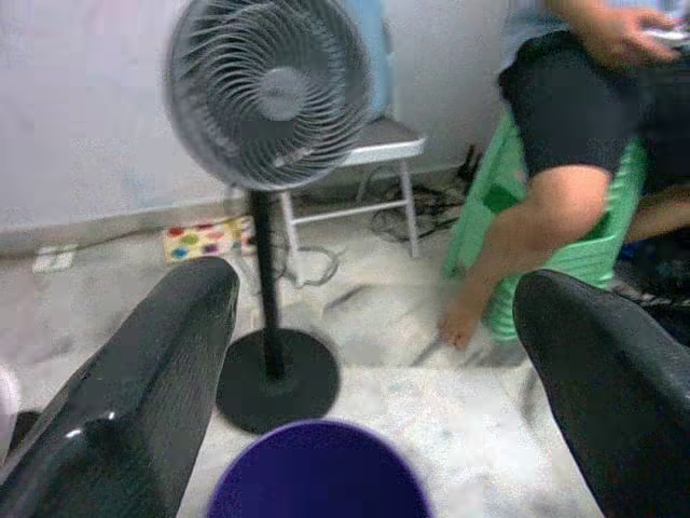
Between pixel 313,336 and pixel 595,442, the greater distance from the camera belongs to pixel 313,336.
Comparing pixel 217,322 and pixel 155,261, the more distant object is pixel 155,261.
Taking depth into account, pixel 329,288 and pixel 155,261 are 51.3 cm apart.
Looking at pixel 613,400 and pixel 329,288, what sits nearer the lens is pixel 613,400.
From where the picture was taken, pixel 274,78 is about 52.2 cm away.
Measured point to point, pixel 274,78 and pixel 313,336 are 69.3 cm apart.
